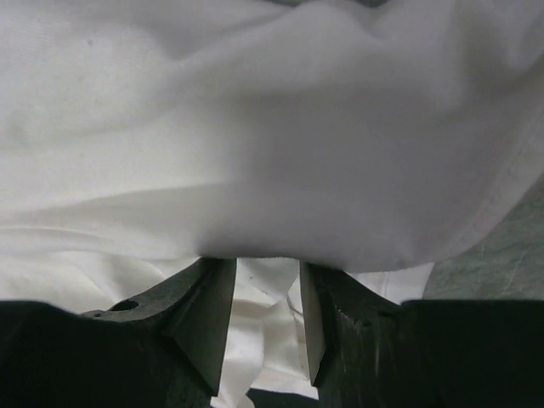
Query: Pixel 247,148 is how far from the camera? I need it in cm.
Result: 10.2
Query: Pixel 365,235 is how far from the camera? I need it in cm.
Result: 11.4
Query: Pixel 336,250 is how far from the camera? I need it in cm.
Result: 11.9
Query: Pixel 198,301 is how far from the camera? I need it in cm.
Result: 8.3
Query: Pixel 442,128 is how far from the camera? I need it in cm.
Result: 9.8
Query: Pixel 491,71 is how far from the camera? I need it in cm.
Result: 9.0
